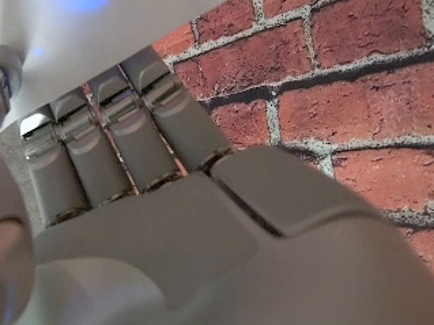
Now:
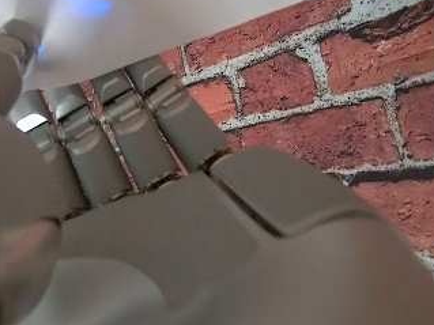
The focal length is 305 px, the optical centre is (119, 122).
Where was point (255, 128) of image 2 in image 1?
[209, 54]
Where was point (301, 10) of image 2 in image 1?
out of view
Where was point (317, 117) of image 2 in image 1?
[254, 40]
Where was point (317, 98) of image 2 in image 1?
[255, 23]
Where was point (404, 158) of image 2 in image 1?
[315, 68]
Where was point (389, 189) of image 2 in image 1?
[303, 94]
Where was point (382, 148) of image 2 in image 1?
[300, 61]
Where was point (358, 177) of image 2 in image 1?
[283, 87]
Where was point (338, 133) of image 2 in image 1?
[269, 52]
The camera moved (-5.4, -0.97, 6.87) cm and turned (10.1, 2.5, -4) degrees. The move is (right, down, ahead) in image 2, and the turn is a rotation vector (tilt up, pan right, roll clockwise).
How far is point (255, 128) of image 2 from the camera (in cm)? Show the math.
In image 1: (209, 54)
Lens distortion: small, but non-square pixels can throw off triangulation
Depth ≈ 36.6 cm
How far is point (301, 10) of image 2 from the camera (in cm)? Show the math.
In image 1: out of view, so can't triangulate
Depth ≈ 32.3 cm
